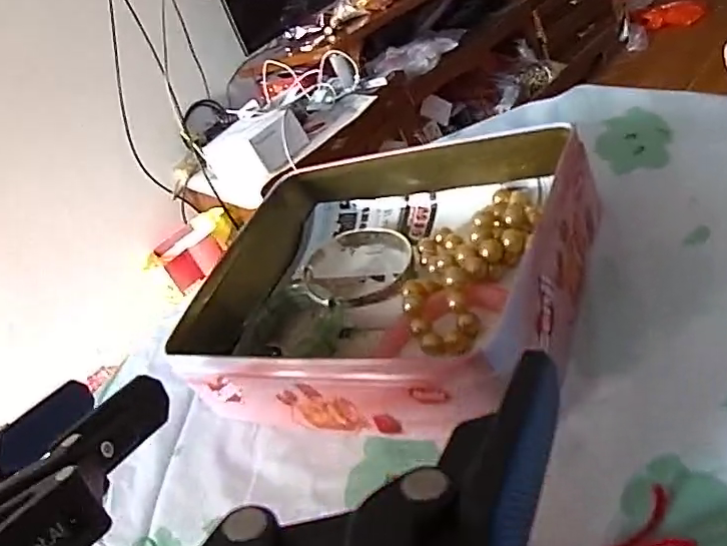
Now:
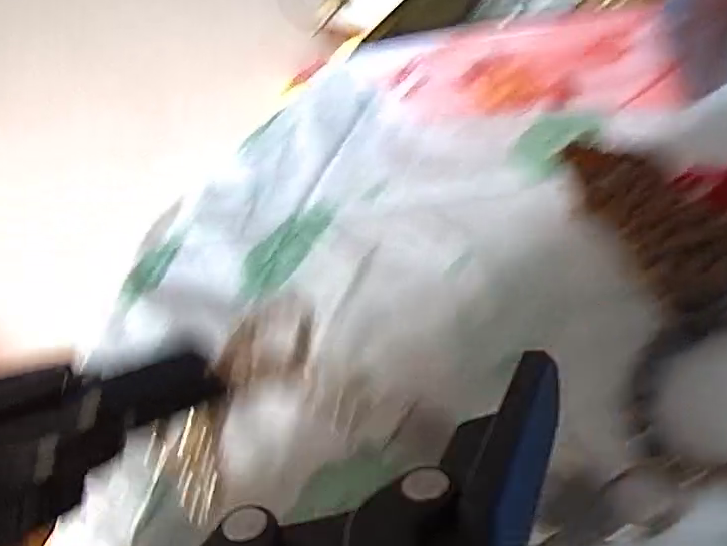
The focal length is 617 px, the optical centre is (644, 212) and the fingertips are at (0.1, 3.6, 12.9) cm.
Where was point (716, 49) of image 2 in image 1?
[563, 349]
